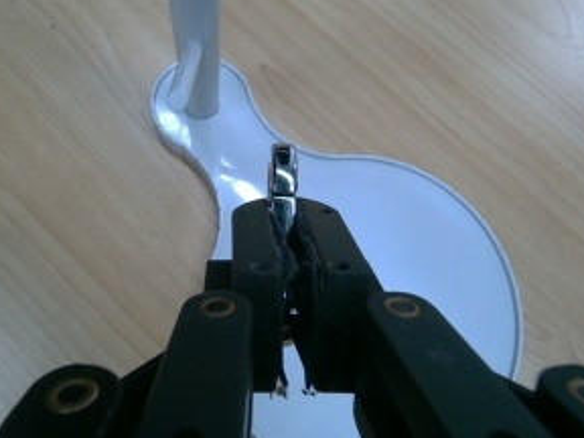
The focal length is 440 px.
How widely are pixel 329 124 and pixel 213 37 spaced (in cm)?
10.7

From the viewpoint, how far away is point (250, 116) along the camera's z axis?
9.85 inches

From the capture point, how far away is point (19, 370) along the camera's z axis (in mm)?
216

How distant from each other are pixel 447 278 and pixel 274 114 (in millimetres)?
135

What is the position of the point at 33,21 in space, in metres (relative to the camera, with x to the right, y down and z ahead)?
(-0.161, -0.123, 0.255)

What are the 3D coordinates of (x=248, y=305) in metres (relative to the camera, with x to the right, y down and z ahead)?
(-0.007, 0.014, 0.072)

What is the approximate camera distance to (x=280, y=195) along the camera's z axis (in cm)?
10.6

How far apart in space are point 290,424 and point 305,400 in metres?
0.01

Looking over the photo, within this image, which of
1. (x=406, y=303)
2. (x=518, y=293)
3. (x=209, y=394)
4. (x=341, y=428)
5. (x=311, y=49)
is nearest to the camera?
(x=209, y=394)

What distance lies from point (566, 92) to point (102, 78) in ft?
0.96

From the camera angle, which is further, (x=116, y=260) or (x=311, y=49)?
(x=311, y=49)

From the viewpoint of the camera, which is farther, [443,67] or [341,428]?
[443,67]

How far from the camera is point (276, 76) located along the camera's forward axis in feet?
0.89

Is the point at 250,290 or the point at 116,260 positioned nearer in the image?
the point at 250,290

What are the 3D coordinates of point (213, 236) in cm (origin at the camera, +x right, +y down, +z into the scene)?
(-4.4, 1.0, 24.5)

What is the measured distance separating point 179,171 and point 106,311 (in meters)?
0.09

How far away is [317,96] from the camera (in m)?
0.27

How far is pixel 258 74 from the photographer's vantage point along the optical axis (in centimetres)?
27.0

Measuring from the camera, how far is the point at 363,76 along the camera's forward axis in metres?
0.28

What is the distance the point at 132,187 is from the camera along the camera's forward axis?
244 mm

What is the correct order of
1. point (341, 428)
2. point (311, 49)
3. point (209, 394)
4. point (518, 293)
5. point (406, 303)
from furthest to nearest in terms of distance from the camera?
point (311, 49), point (518, 293), point (341, 428), point (406, 303), point (209, 394)

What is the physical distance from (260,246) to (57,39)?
0.811ft

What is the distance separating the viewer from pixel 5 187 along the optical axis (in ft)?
0.76
